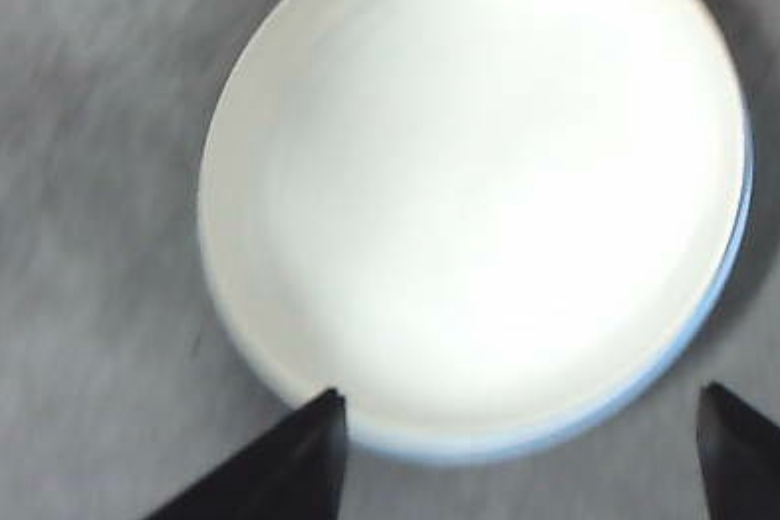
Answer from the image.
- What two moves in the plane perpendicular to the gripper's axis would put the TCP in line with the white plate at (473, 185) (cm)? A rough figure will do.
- Shift 2 cm to the left and 5 cm down.
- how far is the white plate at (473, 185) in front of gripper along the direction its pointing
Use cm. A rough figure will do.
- 22 cm.
